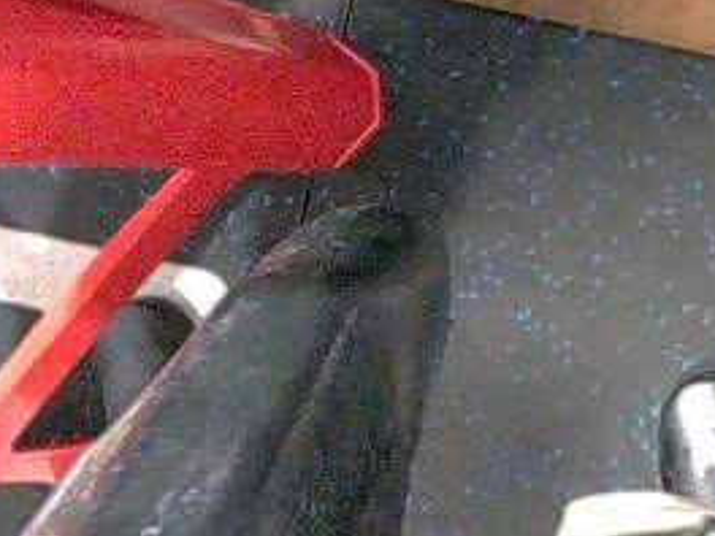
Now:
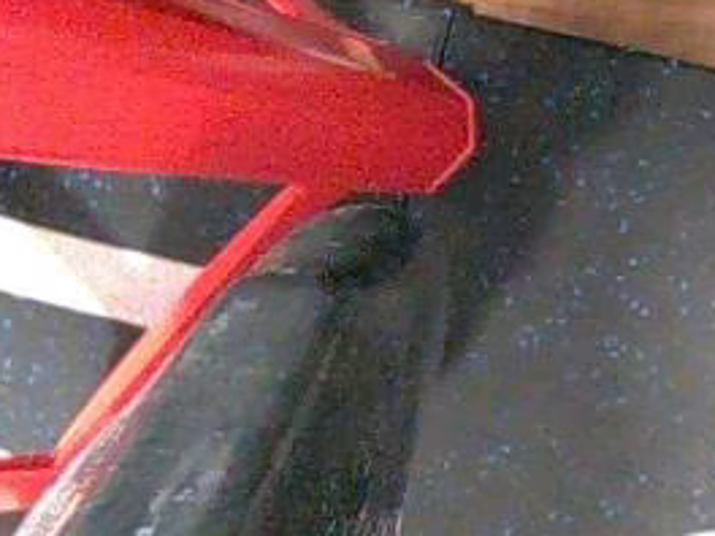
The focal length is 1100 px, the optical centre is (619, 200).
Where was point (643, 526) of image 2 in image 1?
[560, 498]
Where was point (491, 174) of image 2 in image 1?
[398, 149]
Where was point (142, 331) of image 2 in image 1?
[40, 313]
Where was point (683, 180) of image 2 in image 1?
[595, 151]
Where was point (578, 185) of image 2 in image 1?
[488, 158]
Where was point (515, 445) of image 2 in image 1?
[431, 421]
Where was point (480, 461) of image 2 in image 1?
hidden
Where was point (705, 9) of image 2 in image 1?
out of view
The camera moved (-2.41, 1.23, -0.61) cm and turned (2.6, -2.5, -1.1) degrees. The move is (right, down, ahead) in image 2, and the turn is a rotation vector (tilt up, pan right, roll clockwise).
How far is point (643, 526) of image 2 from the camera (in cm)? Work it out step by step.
Match in image 1: (560, 498)
Lens distortion: small
Without the rotation = (560, 498) rotated by (-2.6, 2.5, 1.1) degrees = (601, 551)
Shift in x = 601 - 643 = -42 px
Pixels from centre = 601 - 619 = -18 px
Depth = (focal length * move right - pixels from centre * move ahead) / shift = (1100 * (-2.41) - (-18) * (-0.61)) / (-42) = (-2651 - 10.98) / (-42) = -2661.98 / (-42) = 63.4 cm
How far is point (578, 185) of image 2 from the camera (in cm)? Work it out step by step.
Match in image 1: (488, 158)
Lens distortion: small
Without the rotation = (488, 158) rotated by (-2.6, 2.5, 1.1) degrees = (537, 206)
Shift in x = 537 - 578 = -41 px
Pixels from centre = 537 - 619 = -82 px
Depth = (focal length * move right - pixels from centre * move ahead) / shift = (1100 * (-2.41) - (-82) * (-0.61)) / (-41) = (-2651 - 50.02) / (-41) = -2701.02 / (-41) = 65.9 cm
